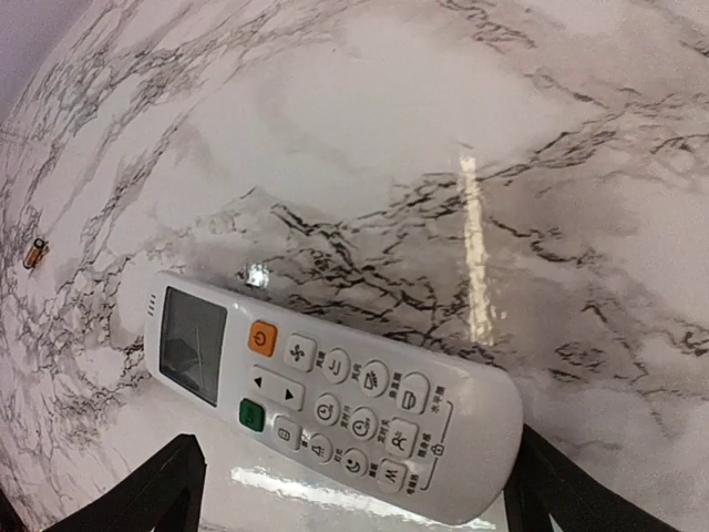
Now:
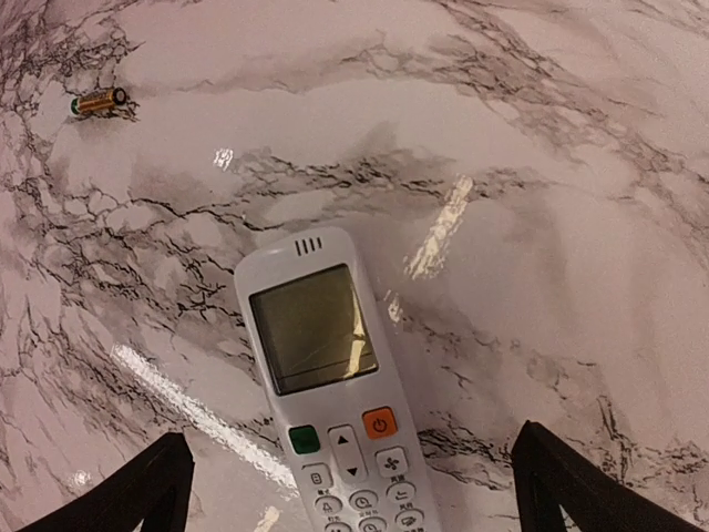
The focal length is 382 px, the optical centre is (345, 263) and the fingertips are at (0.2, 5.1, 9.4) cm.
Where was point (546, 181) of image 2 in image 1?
[187, 112]
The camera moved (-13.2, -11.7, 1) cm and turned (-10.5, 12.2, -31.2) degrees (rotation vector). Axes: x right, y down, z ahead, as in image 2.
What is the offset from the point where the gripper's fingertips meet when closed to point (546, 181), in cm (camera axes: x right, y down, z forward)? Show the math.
Match in image 1: (187, 112)
Lens distortion: too large to triangulate
Depth ≈ 13.2 cm
Right of the camera ≈ 7.8 cm
Down from the camera ≈ -3.2 cm
From the fingertips = (right, down, depth) - fingertips = (7.8, -3.2, 13.2) - (0.2, 5.1, 9.4) = (7.6, -8.3, 3.8) cm
Between the fingers? no
